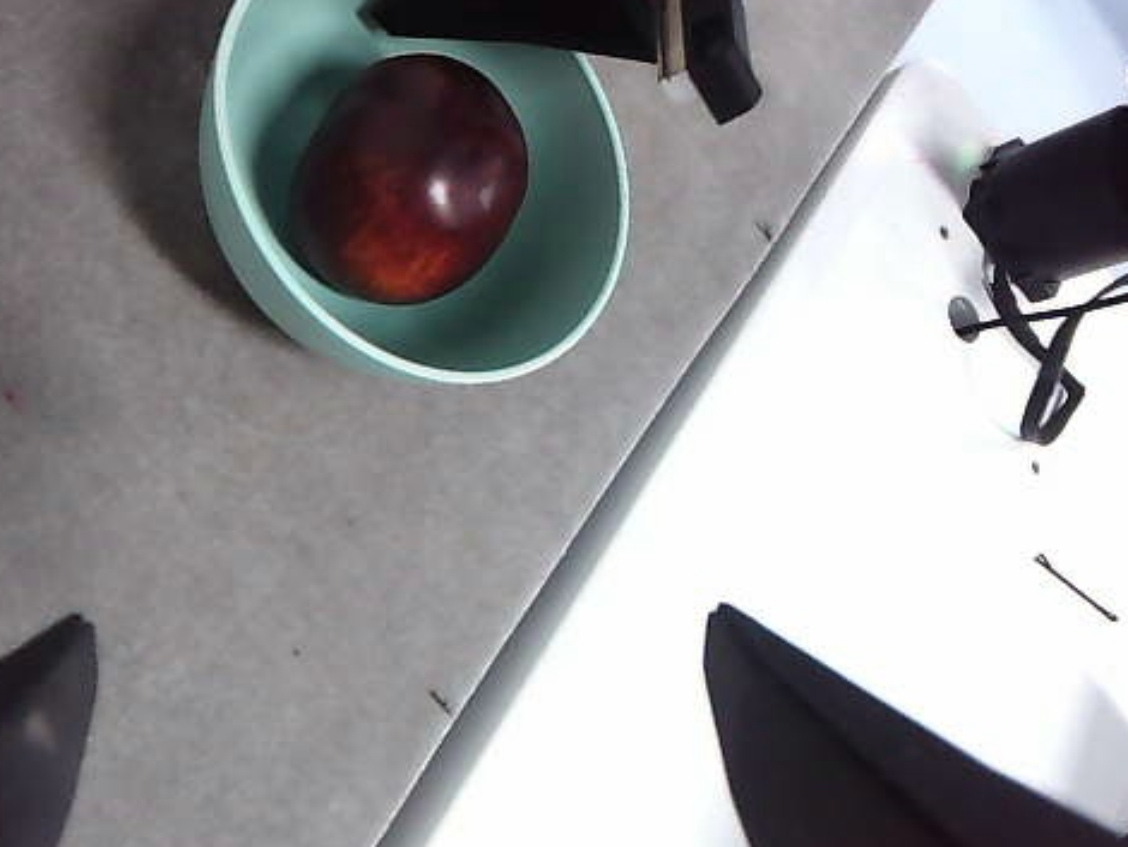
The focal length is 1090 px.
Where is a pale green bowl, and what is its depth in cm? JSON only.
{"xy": [298, 39], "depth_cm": 30.0}
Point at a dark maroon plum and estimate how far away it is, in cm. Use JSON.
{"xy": [416, 166], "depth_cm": 26.8}
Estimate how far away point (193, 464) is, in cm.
28.4
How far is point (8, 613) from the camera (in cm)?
25.4
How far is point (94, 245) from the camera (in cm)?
28.2
